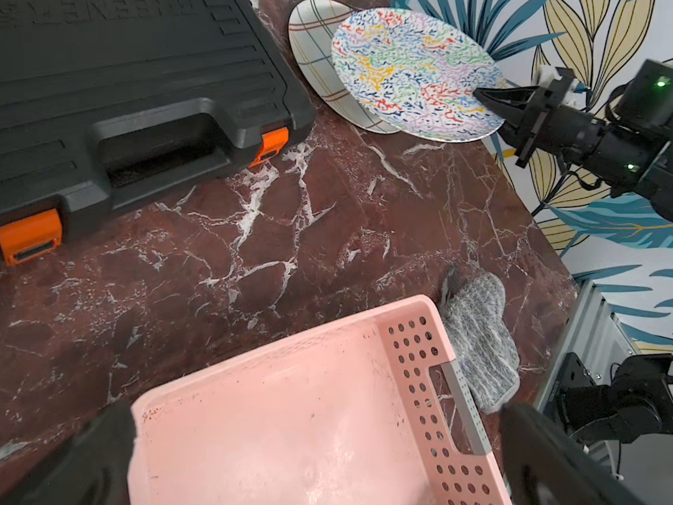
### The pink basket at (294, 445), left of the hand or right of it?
The pink basket at (294, 445) lies to the gripper's left.

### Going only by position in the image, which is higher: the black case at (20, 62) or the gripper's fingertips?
In the image, the black case at (20, 62) appears higher than the gripper's fingertips.

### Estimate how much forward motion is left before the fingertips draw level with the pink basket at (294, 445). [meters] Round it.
The axial distance from the jaws to the pink basket at (294, 445) is 0.15 meters.

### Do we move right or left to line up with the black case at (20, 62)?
From the hand's current position, the black case at (20, 62) is to the left.

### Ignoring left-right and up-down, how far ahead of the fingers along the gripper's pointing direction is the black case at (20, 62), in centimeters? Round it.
The approach-axis offset between the TCP and the black case at (20, 62) is 24 centimeters.

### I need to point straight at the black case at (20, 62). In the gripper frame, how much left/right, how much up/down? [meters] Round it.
Aligning the claw with the black case at (20, 62) in the end effector's frame takes 0.22 meters left and 0.04 meters up.

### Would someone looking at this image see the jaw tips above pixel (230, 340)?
No.

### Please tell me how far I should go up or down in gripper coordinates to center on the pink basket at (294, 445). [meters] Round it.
For the arm to point straight at the pink basket at (294, 445), its up/down shift in the end effector's frame is 0.25 meters down.

